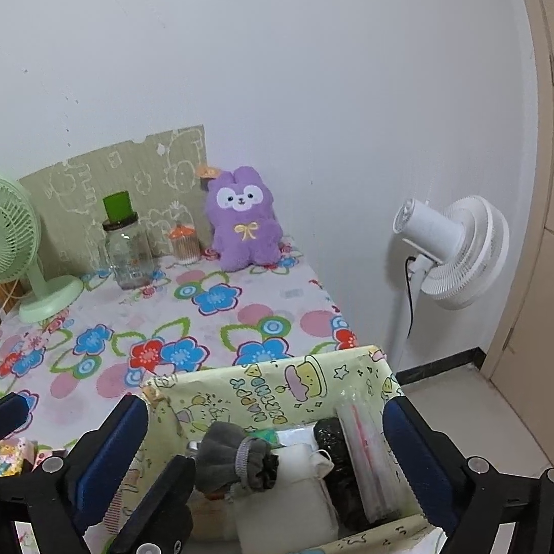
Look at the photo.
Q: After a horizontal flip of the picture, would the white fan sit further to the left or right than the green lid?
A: left
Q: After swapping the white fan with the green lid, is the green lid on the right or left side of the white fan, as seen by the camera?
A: right
